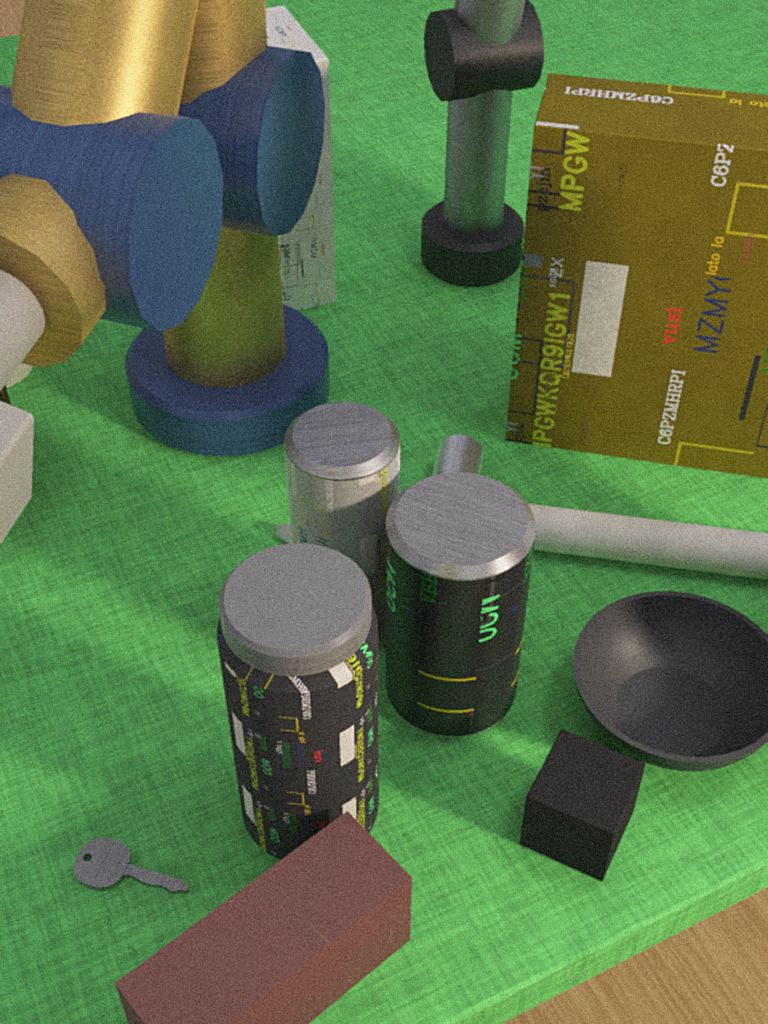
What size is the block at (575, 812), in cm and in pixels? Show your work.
Real size ≈ 5.5 cm
Edges: (555, 860), (604, 747)
Size in pixels = sqrt((604 - 555)^2 + (860 - 747)^2) = 123 px
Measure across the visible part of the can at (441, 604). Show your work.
Real size ≈ 6.3 cm
Edges: (386, 604), (526, 605)
Size in pixels = sqrt((526 - 386)^2 + (605 - 604)^2) = 140 px
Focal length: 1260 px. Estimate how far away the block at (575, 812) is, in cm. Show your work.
Distance from the camera = focal length * real size / size in pixels = 1260 * 5.5 / 123 = 56.3 cm
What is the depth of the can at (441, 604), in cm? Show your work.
Distance from the camera = focal length * real size / size in pixels = 1260 * 6.3 / 140 = 56.7 cm
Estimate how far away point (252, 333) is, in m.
0.73
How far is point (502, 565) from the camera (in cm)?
53.4
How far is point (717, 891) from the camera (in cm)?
56.1
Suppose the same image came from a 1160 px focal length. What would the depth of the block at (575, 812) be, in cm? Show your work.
Distance from the camera = focal length * real size / size in pixels = 1160 * 5.5 / 123 = 51.9 cm
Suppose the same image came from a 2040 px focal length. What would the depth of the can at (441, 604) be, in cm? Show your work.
Distance from the camera = focal length * real size / size in pixels = 2040 * 6.3 / 140 = 91.8 cm
